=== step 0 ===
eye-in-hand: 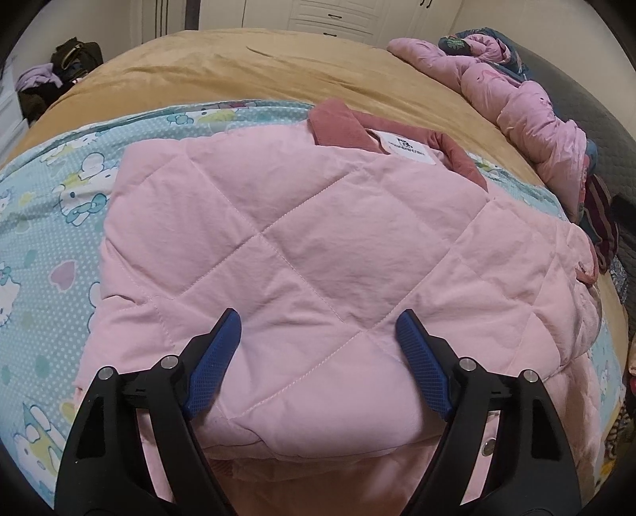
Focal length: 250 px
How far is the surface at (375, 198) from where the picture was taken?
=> about 128 mm
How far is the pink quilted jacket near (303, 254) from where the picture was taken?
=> about 107 mm
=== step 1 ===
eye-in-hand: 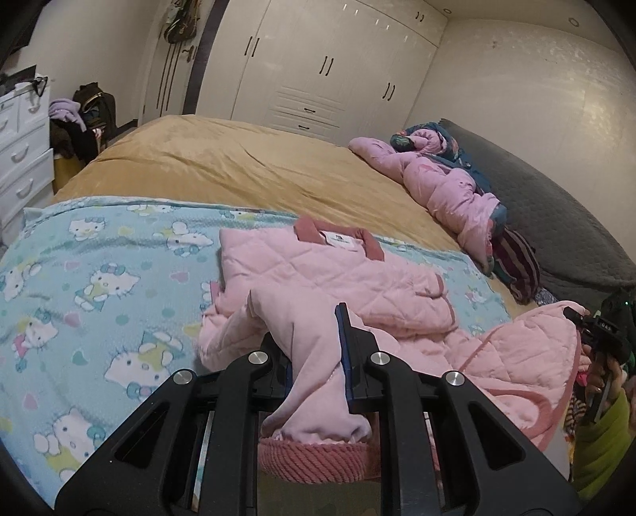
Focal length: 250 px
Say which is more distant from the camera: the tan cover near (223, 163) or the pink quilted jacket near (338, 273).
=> the tan cover
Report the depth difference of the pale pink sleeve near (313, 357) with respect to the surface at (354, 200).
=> about -853 mm
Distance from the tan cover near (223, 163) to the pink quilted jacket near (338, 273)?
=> about 653 mm
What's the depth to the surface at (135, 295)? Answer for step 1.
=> about 313 mm
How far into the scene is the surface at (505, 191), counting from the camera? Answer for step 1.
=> about 1280 mm
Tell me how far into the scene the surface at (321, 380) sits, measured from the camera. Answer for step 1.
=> about 75 mm
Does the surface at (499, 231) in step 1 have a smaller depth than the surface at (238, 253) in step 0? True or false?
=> false
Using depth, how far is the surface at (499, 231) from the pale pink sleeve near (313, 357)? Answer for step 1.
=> about 1092 mm
